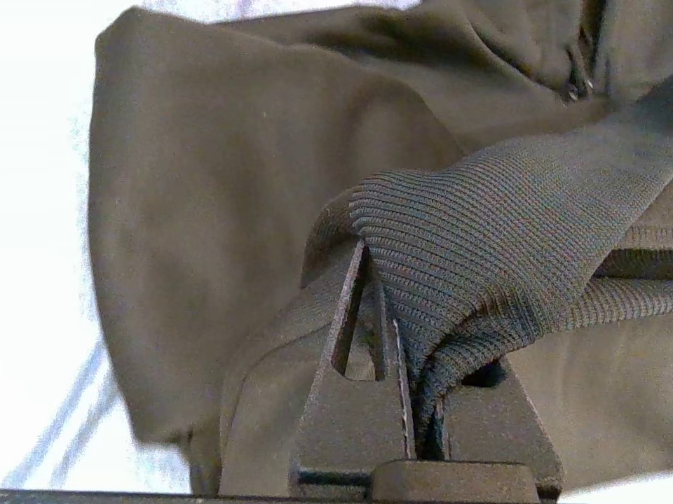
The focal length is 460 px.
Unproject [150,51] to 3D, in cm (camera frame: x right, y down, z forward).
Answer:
(-10.2, -11.1, 25.7)

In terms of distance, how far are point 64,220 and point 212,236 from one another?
0.276 ft

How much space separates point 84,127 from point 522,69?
27.8 cm

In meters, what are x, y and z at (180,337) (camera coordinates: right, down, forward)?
(-0.083, 0.046, 0.249)

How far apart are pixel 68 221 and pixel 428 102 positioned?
0.227 m

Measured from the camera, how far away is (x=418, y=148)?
0.915ft

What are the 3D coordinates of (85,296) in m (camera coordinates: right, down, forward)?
(-0.139, 0.025, 0.260)

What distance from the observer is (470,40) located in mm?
285

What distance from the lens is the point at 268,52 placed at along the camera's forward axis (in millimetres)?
270

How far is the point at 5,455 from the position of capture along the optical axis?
9.66 inches

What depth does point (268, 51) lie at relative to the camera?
0.884 ft

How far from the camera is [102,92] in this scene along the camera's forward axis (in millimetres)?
262

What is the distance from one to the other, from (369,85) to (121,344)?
203 millimetres

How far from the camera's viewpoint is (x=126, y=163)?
0.251 meters

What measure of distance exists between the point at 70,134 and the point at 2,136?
0.033 meters

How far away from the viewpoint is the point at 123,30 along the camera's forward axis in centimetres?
26.1

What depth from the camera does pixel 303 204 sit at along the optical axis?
26.4 cm

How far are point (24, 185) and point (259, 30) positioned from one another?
16.0 cm
